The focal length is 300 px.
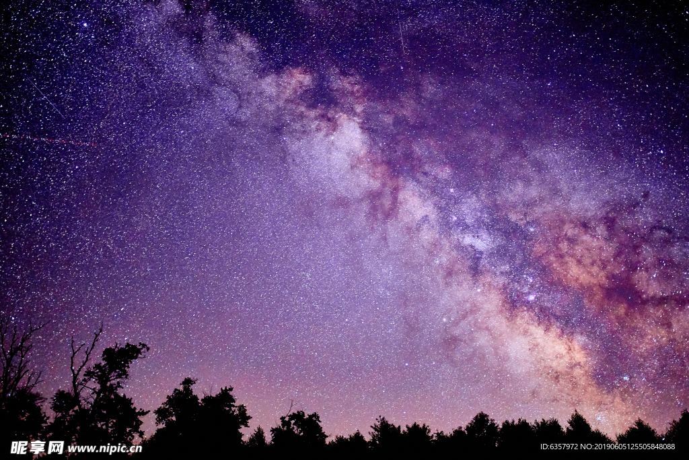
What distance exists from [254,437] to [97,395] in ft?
75.1

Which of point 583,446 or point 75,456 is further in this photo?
point 583,446

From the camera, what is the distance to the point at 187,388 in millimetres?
25688

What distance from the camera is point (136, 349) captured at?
20.6 metres

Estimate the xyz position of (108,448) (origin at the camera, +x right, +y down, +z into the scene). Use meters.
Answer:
(-13.79, 12.78, 17.75)

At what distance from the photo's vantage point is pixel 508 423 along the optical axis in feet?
112

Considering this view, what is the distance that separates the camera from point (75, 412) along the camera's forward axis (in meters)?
17.7

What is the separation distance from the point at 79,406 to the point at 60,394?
2280mm

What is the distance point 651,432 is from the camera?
29.2 meters

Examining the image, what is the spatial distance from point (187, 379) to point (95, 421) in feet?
28.3

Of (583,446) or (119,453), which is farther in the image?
(583,446)

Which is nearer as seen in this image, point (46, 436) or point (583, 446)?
point (46, 436)

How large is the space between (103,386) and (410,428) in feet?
95.6

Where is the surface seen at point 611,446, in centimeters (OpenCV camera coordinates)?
(2457, 1996, 2797)

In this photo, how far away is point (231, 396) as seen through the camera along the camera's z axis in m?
26.2

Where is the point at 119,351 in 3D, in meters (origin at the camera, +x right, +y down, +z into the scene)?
(-14.84, 8.03, 20.02)

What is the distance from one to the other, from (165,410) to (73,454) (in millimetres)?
7997

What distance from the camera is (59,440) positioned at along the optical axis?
1739 centimetres

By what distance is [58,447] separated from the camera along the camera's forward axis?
16922 millimetres

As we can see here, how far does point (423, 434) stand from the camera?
32812 mm

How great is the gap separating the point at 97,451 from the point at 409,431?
27.8 m
